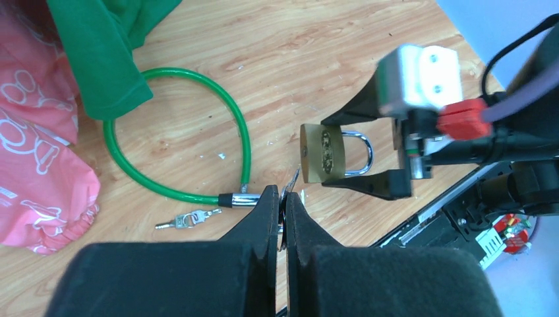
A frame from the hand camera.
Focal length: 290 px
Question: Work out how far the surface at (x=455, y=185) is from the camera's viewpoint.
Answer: The camera sees the surface at (x=455, y=185) at a depth of 51.1 cm.

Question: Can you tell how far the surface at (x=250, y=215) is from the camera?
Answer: The range from the camera to the surface at (x=250, y=215) is 10.4 cm.

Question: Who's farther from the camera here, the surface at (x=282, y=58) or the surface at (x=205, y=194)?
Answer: From the camera's viewpoint, the farther of the surface at (x=282, y=58) and the surface at (x=205, y=194) is the surface at (x=282, y=58).

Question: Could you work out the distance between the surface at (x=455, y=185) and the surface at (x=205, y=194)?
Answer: The real-world distance between the surface at (x=455, y=185) and the surface at (x=205, y=194) is approximately 43.5 cm.

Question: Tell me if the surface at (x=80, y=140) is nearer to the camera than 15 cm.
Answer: nope

